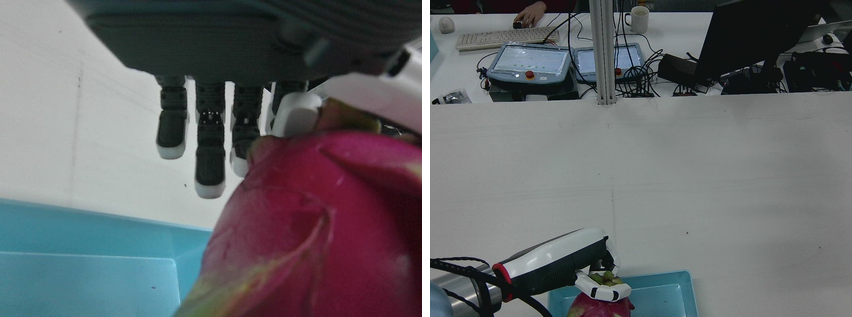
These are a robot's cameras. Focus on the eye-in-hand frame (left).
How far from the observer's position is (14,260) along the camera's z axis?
31.8 centimetres

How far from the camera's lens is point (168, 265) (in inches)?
18.16

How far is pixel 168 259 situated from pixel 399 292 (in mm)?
418

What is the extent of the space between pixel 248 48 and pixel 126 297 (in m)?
0.384

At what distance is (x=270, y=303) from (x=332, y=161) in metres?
0.045

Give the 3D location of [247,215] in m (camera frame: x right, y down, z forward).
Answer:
(0.011, 0.018, 0.096)

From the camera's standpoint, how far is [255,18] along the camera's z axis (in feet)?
0.268

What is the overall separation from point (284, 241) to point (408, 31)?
60 mm

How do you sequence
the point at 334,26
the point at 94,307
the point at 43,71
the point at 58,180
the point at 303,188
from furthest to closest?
the point at 43,71, the point at 58,180, the point at 94,307, the point at 303,188, the point at 334,26

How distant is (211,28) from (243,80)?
0.097ft

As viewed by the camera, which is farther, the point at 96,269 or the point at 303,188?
the point at 96,269

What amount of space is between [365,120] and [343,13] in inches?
1.90

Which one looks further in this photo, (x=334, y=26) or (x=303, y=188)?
(x=303, y=188)

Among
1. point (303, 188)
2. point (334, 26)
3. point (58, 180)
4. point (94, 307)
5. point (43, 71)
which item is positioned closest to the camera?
point (334, 26)

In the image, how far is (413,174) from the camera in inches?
3.37

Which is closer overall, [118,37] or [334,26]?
[334,26]

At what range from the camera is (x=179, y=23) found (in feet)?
0.282

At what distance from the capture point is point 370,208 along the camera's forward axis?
8.6 centimetres

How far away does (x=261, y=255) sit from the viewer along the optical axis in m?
0.086

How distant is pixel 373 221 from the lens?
0.084 metres

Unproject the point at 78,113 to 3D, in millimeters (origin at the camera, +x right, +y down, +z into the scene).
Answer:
(-206, -68, 471)

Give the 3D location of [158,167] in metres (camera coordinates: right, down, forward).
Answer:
(-0.098, 0.018, 0.556)

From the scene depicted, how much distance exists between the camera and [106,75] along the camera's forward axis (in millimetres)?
551
